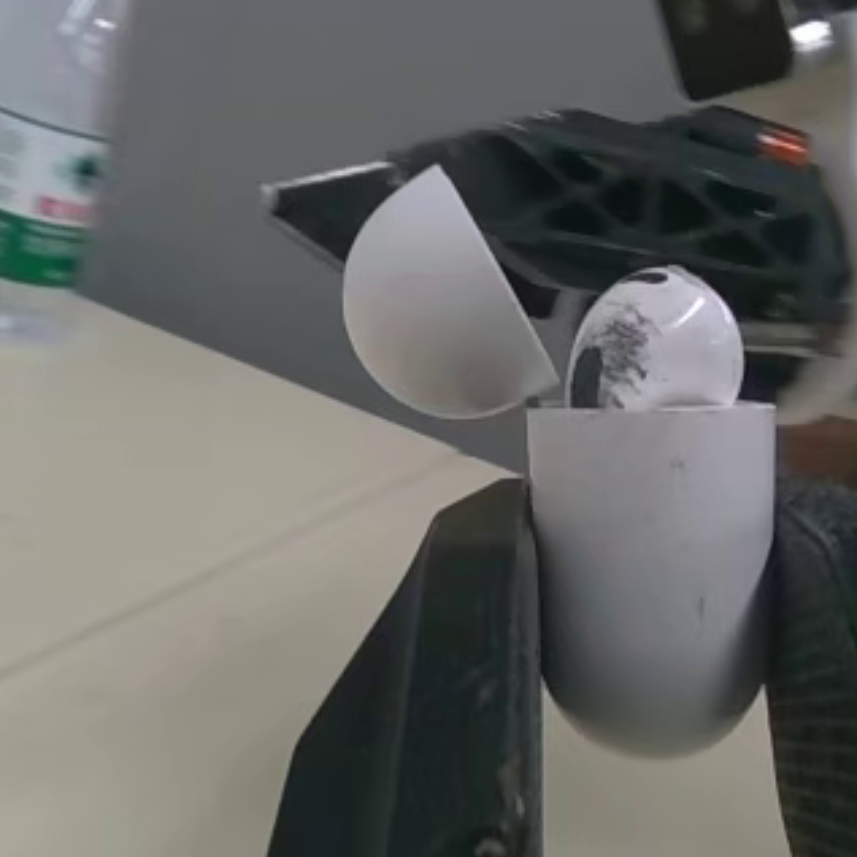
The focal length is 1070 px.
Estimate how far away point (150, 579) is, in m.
0.385
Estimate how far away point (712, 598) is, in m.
0.082
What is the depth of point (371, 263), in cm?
10.4
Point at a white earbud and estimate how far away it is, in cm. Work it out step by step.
Location: (655, 336)
Endpoints: (577, 337), (742, 337)
Size in pixels = 742 - 577 = 165 px
True size: about 1.4 cm
Distance from the camera = focal length * true size / size in pixels = 1070 * 1.4 / 165 = 9.1 cm
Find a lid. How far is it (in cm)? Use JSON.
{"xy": [431, 298], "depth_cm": 10.4}
